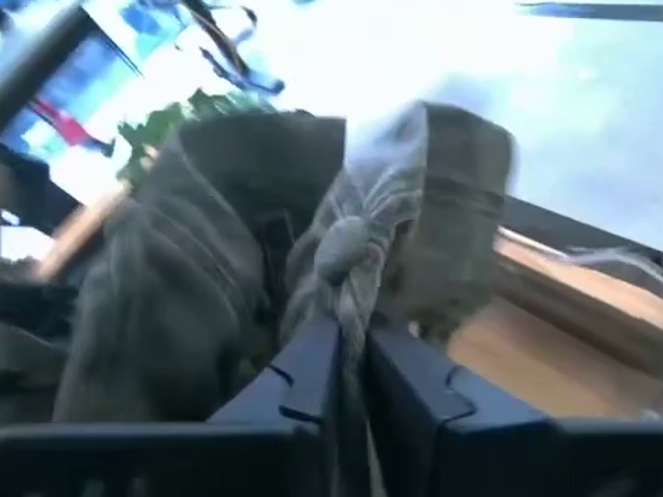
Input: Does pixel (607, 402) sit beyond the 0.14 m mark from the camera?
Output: yes
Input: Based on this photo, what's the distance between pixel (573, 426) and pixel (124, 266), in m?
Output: 0.13
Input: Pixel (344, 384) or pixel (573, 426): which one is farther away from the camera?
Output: pixel (344, 384)
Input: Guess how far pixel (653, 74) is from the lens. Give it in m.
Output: 1.42
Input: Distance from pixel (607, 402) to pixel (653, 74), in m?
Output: 1.56
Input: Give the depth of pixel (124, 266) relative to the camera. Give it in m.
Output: 0.14
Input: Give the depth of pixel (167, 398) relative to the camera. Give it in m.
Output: 0.14
